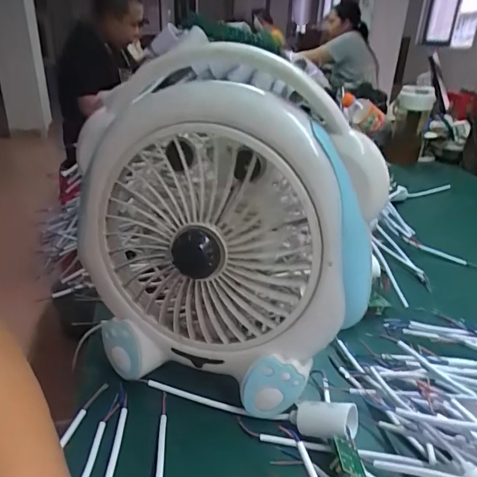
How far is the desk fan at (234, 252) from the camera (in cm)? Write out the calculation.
Edges: (246, 45), (249, 413)
Actual span ≈ 30.6 cm
Span in the image = √((249 − 246)² + (413 − 45)²) = 368 px
Focal length ≈ 450 px
Distance from the camera = focal length × actual span ÷ span in the image = 450 × 30.6 ÷ 368 = 37.4 cm
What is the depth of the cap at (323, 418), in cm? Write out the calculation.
Edges: (289, 419), (358, 422)
Actual span ≈ 5.6 cm
Span in the image = √((358 − 289)² + (422 − 419)²) = 69 px
Distance from the camera = focal length × actual span ÷ span in the image = 450 × 5.6 ÷ 69 = 36.5 cm
